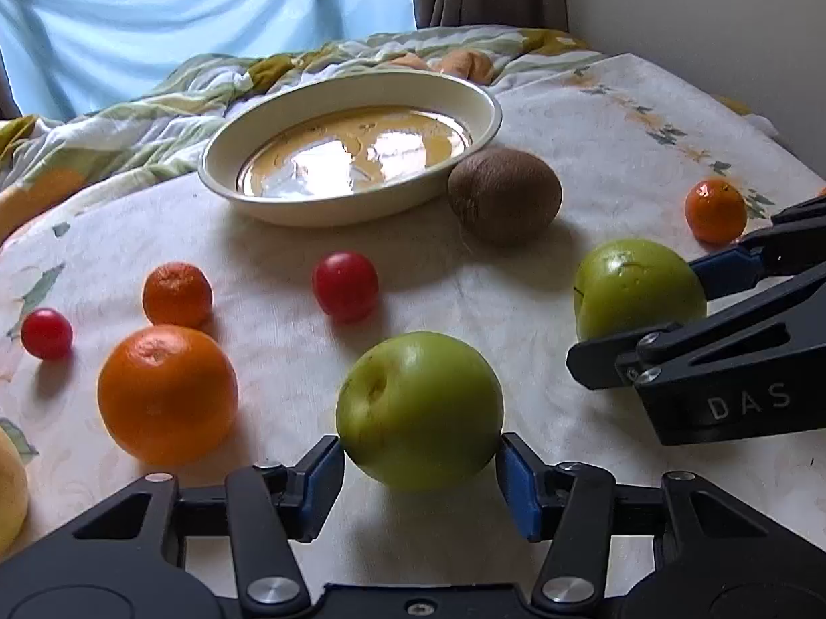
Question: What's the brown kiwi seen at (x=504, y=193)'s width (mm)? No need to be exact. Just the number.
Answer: 50

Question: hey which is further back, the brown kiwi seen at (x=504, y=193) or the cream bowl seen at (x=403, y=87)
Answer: cream bowl

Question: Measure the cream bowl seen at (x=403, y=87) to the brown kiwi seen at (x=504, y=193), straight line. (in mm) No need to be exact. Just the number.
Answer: 182

